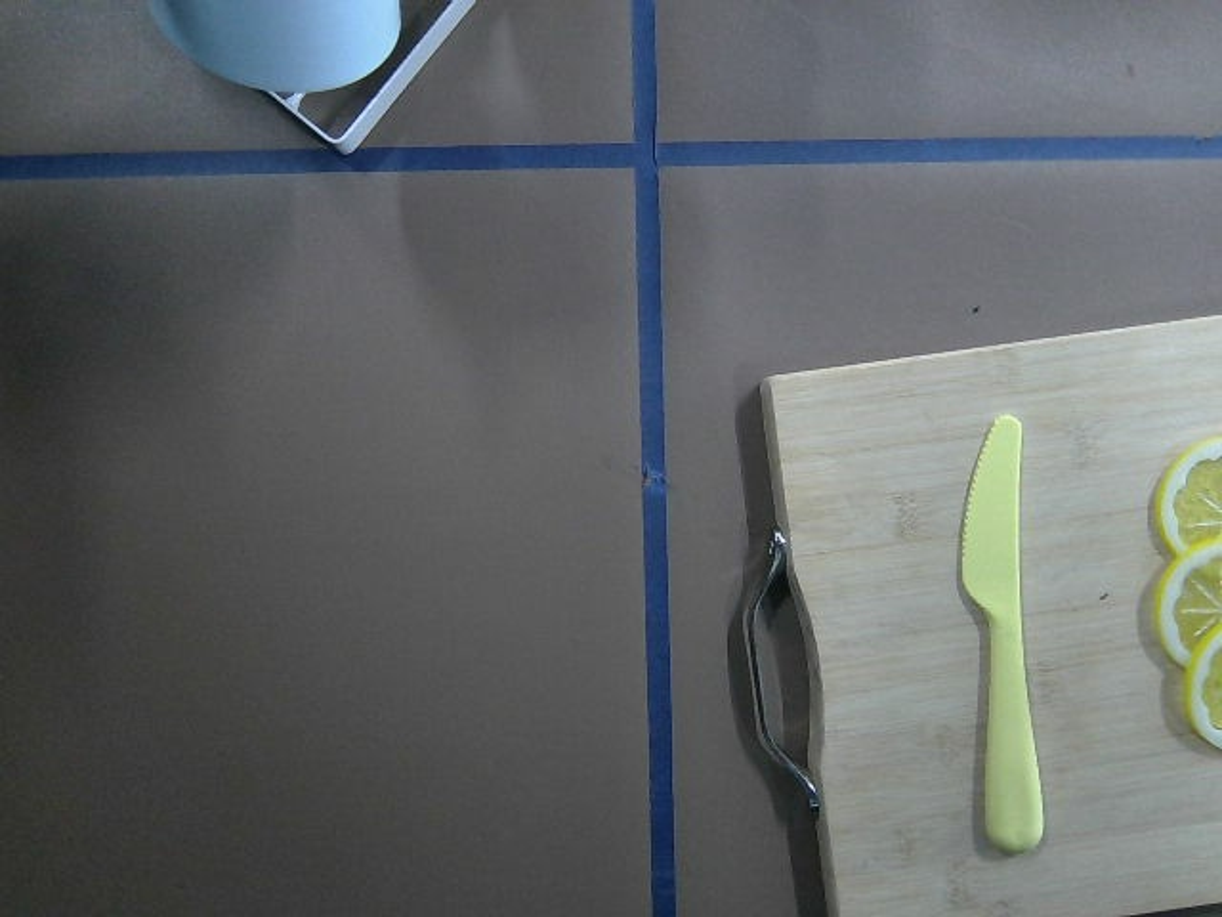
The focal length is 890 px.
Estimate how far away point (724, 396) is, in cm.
36.7
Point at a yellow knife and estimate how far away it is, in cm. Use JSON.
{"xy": [990, 516], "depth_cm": 35.5}
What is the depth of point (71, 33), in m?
0.359
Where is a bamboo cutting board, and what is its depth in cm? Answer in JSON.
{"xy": [875, 440], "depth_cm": 35.5}
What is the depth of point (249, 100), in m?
0.361
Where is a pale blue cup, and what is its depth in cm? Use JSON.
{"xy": [277, 46], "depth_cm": 25.5}
